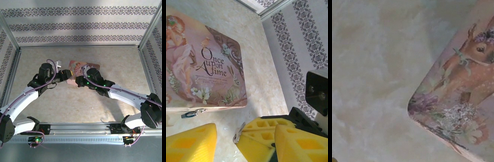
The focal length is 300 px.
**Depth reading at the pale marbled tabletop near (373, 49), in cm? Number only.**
41.1

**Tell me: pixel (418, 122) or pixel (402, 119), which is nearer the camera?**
pixel (418, 122)

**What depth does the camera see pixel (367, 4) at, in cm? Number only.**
46.6

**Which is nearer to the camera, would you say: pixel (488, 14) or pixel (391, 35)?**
pixel (488, 14)

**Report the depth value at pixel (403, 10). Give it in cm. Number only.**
41.7

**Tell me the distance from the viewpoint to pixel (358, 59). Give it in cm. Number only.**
41.6

